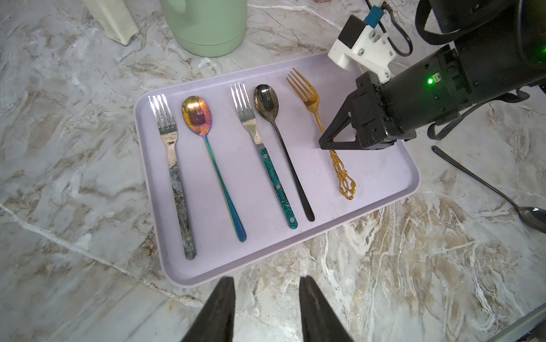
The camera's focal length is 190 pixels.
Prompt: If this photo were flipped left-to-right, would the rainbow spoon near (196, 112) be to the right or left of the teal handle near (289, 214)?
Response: right

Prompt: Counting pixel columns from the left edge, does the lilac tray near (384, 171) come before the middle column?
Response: no

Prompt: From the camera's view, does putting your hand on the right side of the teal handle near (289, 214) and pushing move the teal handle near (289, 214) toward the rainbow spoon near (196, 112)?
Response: yes

